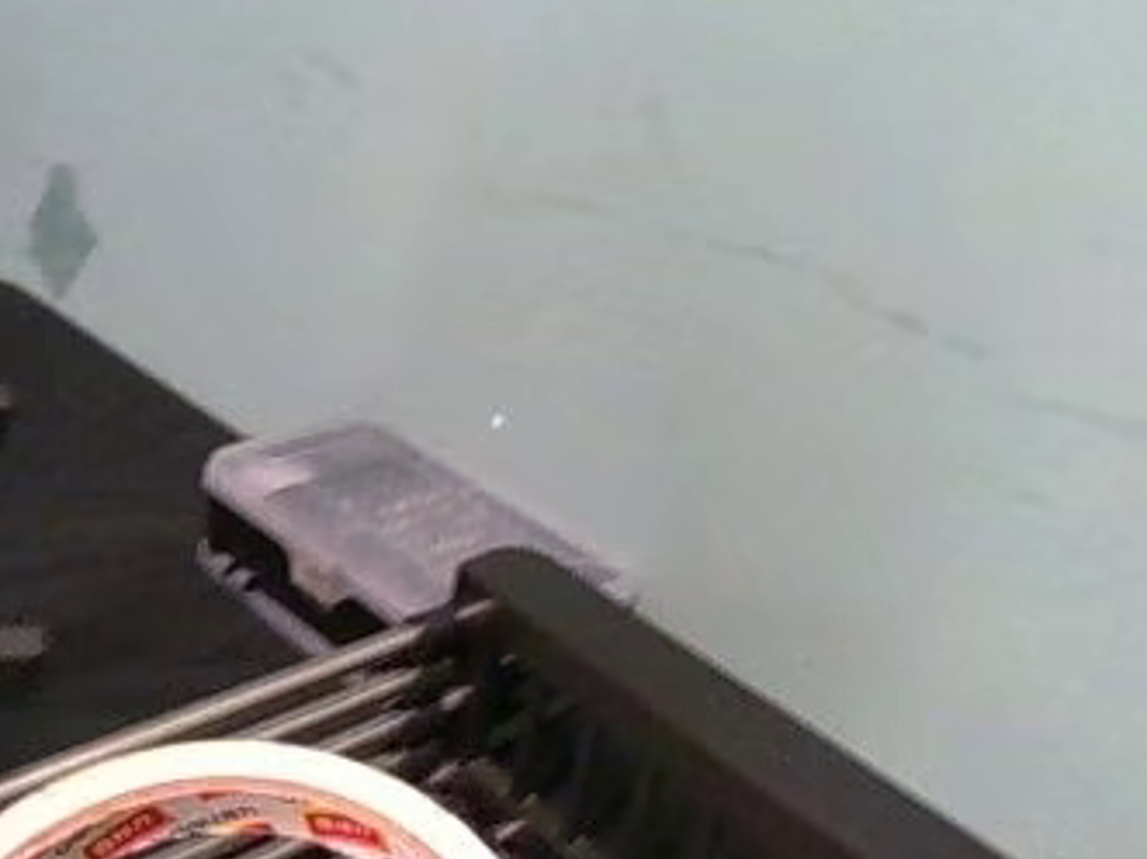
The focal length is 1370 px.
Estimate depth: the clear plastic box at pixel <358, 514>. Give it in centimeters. Approximately 51.7 cm.
